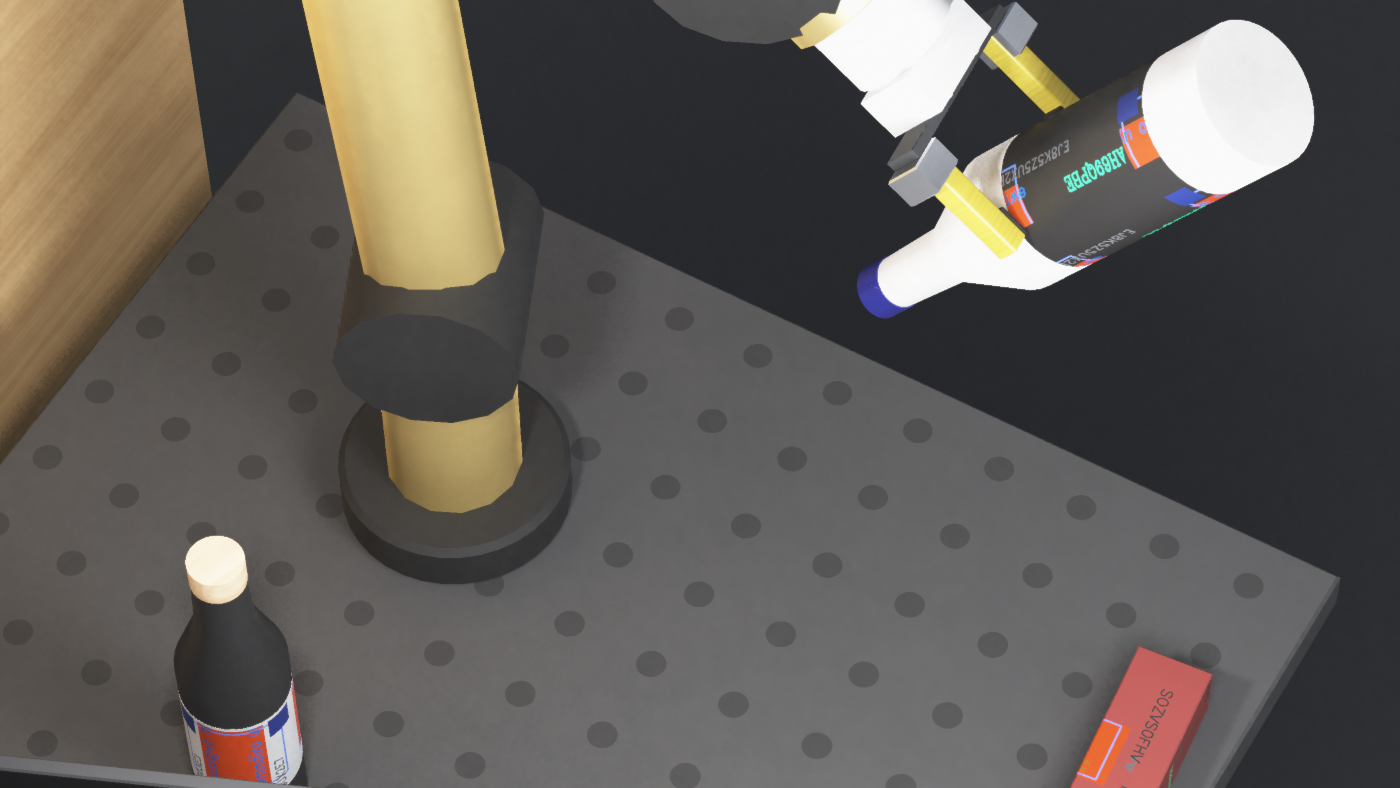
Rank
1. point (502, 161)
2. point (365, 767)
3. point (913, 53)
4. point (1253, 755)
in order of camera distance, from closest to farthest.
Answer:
point (913, 53) → point (365, 767) → point (1253, 755) → point (502, 161)

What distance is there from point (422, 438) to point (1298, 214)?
4.368 ft

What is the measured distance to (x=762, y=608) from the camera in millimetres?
2750

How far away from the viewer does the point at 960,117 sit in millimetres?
3914

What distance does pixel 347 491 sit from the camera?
275.7 centimetres

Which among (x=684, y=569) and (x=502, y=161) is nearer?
(x=684, y=569)

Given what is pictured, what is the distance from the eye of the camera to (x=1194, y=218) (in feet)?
12.646

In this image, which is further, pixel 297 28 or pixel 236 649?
pixel 297 28

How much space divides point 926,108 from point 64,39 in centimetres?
62.8

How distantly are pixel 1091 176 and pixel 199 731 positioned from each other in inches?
21.97

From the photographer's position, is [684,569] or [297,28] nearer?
[684,569]

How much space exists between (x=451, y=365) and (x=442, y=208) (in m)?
0.110

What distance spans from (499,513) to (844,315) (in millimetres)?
1089

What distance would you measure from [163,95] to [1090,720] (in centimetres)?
71.8

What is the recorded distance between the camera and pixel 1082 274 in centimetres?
382.5

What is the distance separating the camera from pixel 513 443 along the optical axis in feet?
8.962

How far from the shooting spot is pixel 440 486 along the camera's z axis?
2725 mm

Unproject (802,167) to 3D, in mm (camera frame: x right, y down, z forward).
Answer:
(81, -179, 3886)

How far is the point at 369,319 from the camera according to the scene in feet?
8.441

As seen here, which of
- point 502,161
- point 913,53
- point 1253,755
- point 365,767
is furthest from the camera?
point 502,161

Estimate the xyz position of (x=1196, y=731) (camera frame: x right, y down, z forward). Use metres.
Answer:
(0.272, 0.185, 2.699)

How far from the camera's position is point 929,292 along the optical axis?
258.7 centimetres

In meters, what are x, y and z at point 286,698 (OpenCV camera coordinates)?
(-0.217, 0.160, 2.584)
